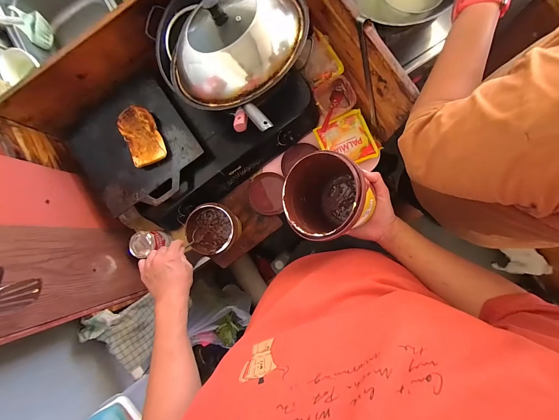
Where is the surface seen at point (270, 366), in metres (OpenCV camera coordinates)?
(-0.009, 0.163, 0.265)

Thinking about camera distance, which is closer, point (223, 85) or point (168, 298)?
point (168, 298)

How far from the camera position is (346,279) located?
353mm

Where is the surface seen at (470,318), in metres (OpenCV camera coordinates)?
(0.181, 0.103, 0.239)

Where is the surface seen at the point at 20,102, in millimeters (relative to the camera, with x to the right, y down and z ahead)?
(-626, -260, 610)

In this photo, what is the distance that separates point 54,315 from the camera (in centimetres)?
47.7

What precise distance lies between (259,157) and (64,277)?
532 millimetres

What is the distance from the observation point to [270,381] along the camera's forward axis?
9.79 inches

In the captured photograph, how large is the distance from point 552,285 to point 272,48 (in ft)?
5.29

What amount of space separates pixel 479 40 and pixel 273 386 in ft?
1.76

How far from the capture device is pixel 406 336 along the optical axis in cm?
23.7

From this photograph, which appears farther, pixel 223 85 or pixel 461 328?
pixel 223 85

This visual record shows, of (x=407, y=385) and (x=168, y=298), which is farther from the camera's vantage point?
(x=168, y=298)

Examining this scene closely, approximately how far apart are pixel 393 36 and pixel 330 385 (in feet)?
2.67

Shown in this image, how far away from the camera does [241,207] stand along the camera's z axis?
768 mm

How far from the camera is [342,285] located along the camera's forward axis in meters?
0.34

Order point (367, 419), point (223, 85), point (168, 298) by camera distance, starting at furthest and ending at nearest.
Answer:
1. point (223, 85)
2. point (168, 298)
3. point (367, 419)

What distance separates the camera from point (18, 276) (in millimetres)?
450

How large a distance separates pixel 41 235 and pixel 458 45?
35.93 inches

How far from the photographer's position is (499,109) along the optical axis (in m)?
0.26

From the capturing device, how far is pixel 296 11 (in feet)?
1.68

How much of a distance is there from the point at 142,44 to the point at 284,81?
1.256ft

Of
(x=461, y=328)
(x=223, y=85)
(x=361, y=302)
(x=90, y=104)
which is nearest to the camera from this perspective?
(x=461, y=328)
